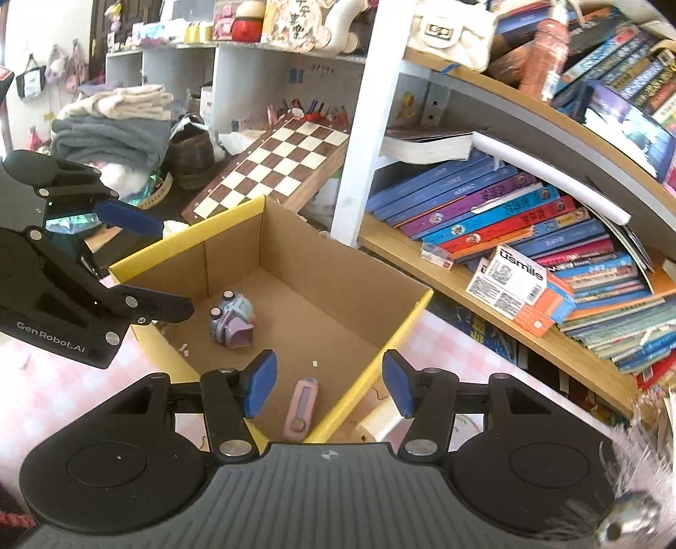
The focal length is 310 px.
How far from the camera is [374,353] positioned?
1.237ft

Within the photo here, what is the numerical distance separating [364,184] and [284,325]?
219mm

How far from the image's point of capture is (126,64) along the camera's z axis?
784mm

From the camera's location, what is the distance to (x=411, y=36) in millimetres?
293

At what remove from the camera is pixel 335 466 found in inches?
1.95

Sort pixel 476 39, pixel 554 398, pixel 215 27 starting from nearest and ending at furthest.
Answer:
pixel 476 39, pixel 554 398, pixel 215 27

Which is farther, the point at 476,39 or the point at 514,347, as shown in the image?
the point at 514,347

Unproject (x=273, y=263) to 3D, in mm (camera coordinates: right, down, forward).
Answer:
(-74, -24, 435)

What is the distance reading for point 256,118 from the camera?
70.0 centimetres

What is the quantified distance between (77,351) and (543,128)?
545mm

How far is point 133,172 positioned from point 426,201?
1.576 feet

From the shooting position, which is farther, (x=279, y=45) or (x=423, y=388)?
(x=279, y=45)

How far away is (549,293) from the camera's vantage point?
0.36 metres

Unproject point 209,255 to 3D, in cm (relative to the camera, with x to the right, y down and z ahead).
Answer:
(-13.9, -3.0, 35.6)

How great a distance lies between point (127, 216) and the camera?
181mm

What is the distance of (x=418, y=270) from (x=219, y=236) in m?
0.29

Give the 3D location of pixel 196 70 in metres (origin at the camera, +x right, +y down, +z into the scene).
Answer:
(-0.440, -0.710, 0.821)

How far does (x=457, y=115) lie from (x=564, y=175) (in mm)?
355

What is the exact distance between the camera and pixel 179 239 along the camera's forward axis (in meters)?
0.30

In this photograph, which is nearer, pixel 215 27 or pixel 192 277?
pixel 192 277

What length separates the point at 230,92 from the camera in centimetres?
61.3

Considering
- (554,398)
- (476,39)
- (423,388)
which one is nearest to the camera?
(423,388)
